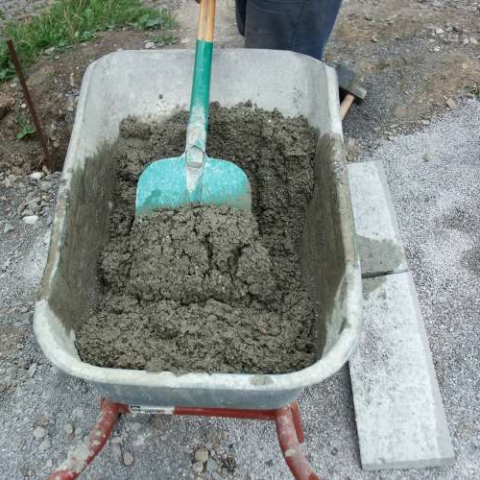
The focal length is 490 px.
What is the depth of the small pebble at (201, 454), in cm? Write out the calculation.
Edge pixels: (201, 447), (201, 463)
True size ≈ 6.0 cm
Apparent size = 463 - 447 = 16 px
Distance from the camera = focal length · true size / apparent size = 490 · 6.0 / 16 = 183.8 cm
